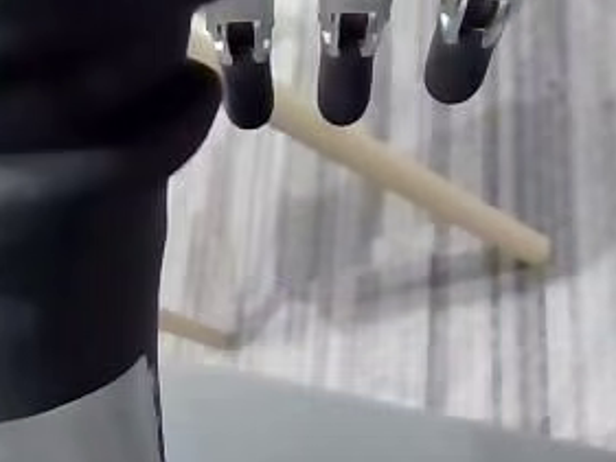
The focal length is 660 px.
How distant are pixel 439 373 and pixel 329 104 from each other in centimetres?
40.0

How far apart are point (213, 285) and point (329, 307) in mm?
224

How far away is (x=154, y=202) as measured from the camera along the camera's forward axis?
0.197 feet

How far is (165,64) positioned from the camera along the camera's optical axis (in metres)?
0.056

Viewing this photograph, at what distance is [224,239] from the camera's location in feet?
2.775

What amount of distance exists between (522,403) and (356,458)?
0.837 feet

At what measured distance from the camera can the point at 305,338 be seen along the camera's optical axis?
2.207 feet

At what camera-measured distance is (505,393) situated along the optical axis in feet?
1.594

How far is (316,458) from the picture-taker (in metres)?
0.249

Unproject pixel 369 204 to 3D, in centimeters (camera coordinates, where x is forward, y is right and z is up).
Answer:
(66.7, 6.2, 2.6)

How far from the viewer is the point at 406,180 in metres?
0.446

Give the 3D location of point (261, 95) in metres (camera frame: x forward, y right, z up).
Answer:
(0.163, -0.011, 0.033)

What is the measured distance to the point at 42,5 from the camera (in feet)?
0.148

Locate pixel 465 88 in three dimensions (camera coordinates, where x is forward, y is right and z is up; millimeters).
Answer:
(170, 40, 36)

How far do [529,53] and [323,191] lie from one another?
0.824 feet

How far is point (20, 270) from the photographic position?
53mm
